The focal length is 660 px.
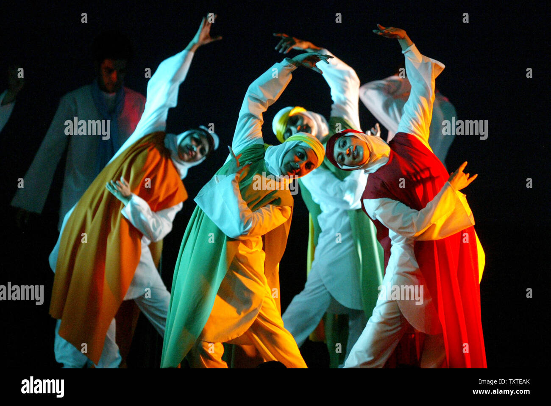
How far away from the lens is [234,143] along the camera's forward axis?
163 inches

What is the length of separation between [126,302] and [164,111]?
4.10 ft

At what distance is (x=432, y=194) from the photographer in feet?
13.4

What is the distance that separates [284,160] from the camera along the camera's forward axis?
3.92 metres

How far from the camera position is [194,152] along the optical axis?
4.23 meters

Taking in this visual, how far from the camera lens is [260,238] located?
4.01 m

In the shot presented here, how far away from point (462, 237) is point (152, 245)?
196 cm

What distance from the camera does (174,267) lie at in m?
4.28

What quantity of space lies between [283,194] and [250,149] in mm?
347

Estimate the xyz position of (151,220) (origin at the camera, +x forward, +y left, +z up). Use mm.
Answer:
(4133, 776, -111)

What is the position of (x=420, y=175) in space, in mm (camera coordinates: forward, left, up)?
(4078, -897, 168)

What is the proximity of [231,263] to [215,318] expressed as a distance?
0.34 m

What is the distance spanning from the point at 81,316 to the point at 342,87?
223 cm

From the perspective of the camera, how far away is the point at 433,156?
418 cm

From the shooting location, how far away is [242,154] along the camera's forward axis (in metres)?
4.07

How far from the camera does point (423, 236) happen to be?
13.1 ft

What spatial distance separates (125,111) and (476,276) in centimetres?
249
